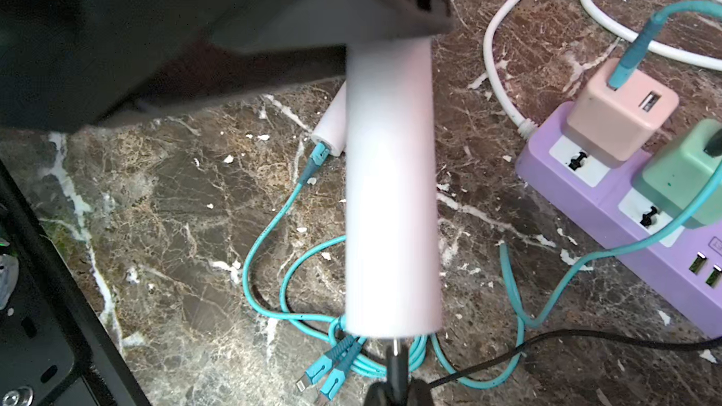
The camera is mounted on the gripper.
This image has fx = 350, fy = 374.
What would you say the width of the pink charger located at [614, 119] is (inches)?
I'd say 1.5 inches.

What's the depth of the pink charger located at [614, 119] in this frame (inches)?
7.1 inches.

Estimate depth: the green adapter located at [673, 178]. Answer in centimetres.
Depth: 17.9 centimetres.

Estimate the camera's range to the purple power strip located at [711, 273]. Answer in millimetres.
Roughly 193 millimetres.

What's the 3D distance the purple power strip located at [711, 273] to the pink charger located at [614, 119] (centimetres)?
Close to 9.9 centimetres.

